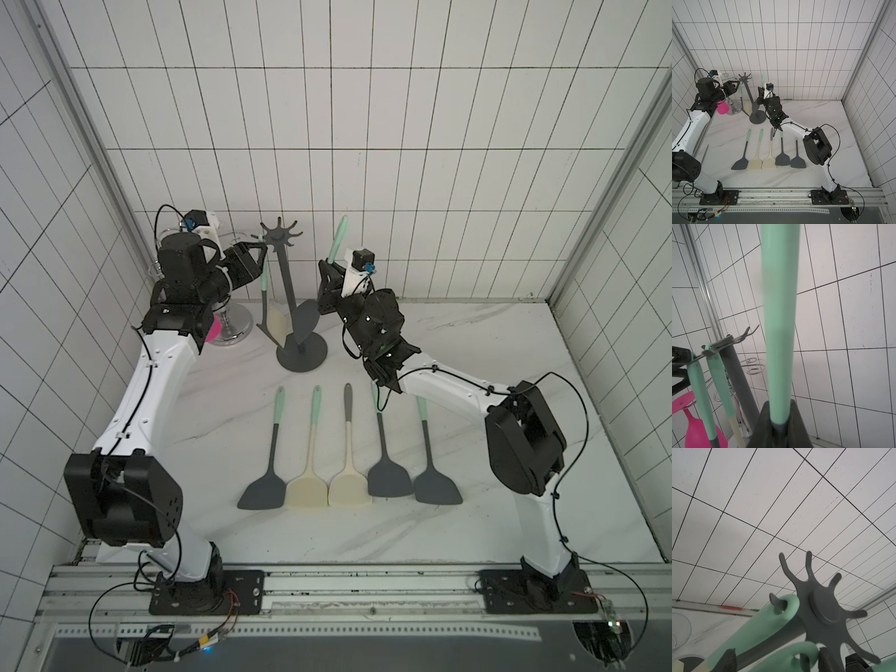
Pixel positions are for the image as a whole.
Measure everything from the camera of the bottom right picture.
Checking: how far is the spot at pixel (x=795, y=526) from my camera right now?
0.402m
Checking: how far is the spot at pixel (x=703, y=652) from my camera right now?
0.403m
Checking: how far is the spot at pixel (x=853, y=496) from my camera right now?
0.380m
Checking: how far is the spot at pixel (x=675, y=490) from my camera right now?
0.289m
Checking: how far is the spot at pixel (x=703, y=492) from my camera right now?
0.302m
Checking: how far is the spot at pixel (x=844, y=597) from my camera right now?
0.729m
